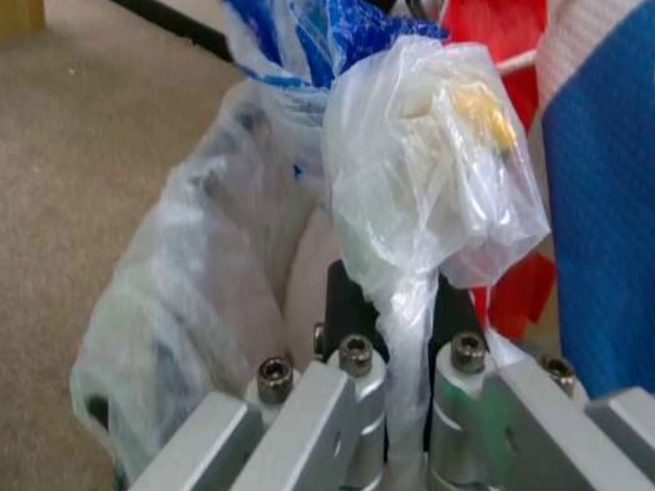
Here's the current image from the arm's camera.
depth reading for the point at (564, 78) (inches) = 6
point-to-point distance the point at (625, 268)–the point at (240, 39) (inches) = 5
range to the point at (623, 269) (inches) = 5
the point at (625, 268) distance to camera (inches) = 5
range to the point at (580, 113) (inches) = 5
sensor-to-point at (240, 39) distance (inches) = 5
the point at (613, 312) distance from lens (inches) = 5
